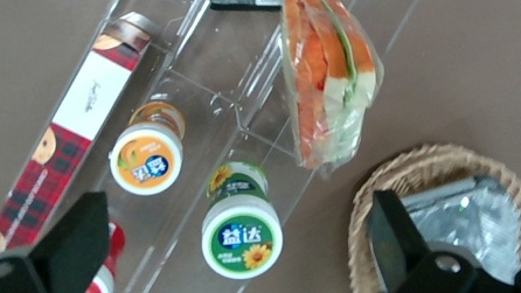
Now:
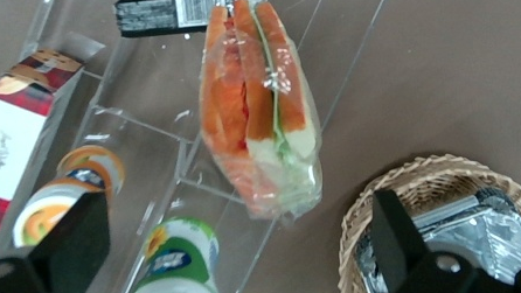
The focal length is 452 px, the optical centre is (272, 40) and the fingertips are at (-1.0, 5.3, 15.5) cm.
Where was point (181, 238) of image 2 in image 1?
[243, 174]
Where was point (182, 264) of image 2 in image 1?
[250, 188]
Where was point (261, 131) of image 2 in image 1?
[339, 73]
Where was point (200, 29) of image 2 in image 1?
[272, 8]
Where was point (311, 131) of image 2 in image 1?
[374, 79]
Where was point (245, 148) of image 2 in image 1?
[322, 88]
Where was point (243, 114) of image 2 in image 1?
[324, 62]
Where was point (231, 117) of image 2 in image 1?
[315, 62]
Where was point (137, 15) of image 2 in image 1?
out of view
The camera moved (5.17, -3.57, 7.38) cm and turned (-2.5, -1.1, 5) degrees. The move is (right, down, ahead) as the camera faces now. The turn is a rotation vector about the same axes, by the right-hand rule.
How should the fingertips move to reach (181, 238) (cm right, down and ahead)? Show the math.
Match in image 1: (243, 174)
Lens distortion: small
With the camera's turn undone = (243, 174) rotated by (2.5, 1.1, -5) degrees = (263, 154)
Parallax in y = 154 - 238 = -84 px
Pixels from centre = 154 - 40 = 114 px
Depth = (focal length * move down - pixels from centre * move ahead) / parallax = (452 * (-3.57) - 114 * 7.38) / (-84) = (-1613.64 - 841.32) / (-84) = -2454.96 / (-84) = 29.2 cm
Right of the camera = (x - centre x) * depth / focal length = (181 - 272) * 29.2 / 452 = -5.9 cm
Down from the camera = (y - centre y) * depth / focal length = (238 - 40) * 29.2 / 452 = 12.8 cm
From the fingertips = (right, down, depth) - fingertips = (-5.9, 12.8, 29.2) - (-1.0, 5.3, 15.5) = (-4.9, 7.5, 13.7) cm
Between the fingers? no
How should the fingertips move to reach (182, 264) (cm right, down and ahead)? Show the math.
Match in image 1: (250, 188)
Lens distortion: small
With the camera's turn undone = (250, 188) rotated by (2.5, 1.1, -5) degrees = (271, 167)
Parallax in y = 167 - 264 = -97 px
Pixels from centre = 167 - 40 = 127 px
Depth = (focal length * move down - pixels from centre * move ahead) / parallax = (452 * (-3.57) - 127 * 7.38) / (-97) = (-1613.64 - 937.26) / (-97) = -2550.9 / (-97) = 26.3 cm
Right of the camera: about -5.3 cm
Down from the camera: about 13.2 cm
From the fingertips = (right, down, depth) - fingertips = (-5.3, 13.2, 26.3) - (-1.0, 5.3, 15.5) = (-4.3, 7.9, 10.8) cm
Between the fingers? no
